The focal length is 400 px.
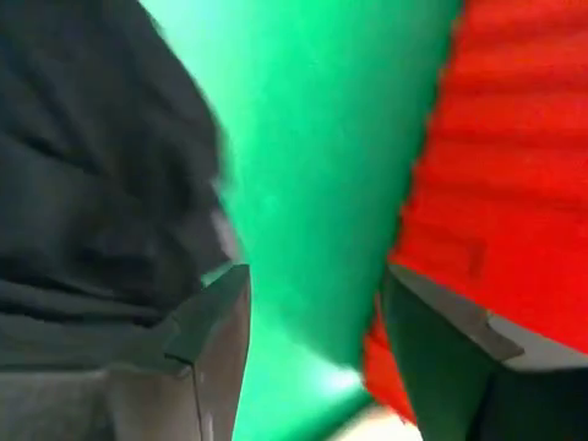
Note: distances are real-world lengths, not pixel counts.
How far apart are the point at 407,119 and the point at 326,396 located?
209 mm

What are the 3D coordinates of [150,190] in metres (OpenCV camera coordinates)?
(-0.063, -0.013, 0.172)

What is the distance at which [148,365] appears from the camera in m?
0.06

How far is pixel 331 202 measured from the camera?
0.826 feet

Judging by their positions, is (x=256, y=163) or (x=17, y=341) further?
(x=256, y=163)

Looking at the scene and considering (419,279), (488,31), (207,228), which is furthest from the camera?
(488,31)

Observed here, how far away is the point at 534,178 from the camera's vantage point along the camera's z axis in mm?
222

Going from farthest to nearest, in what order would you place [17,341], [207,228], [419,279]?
[207,228], [17,341], [419,279]

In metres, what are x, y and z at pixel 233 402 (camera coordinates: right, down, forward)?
(-0.013, 0.039, 0.084)

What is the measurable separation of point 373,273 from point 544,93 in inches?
6.06

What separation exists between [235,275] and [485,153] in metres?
0.21

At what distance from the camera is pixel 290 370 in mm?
267

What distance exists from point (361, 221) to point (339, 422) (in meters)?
0.16

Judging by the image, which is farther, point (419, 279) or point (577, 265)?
point (577, 265)

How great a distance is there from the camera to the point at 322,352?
11.12 inches

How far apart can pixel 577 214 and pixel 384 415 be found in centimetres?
21.3

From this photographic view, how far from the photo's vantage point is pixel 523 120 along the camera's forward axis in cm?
23.2

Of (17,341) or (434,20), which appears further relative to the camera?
(434,20)

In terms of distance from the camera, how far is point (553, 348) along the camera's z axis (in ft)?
0.21

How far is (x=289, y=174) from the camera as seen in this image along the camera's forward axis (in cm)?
22.6

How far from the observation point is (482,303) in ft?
0.77

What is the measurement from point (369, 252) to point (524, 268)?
0.10m

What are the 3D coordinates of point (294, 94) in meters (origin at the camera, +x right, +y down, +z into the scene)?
(0.000, -0.068, 0.215)
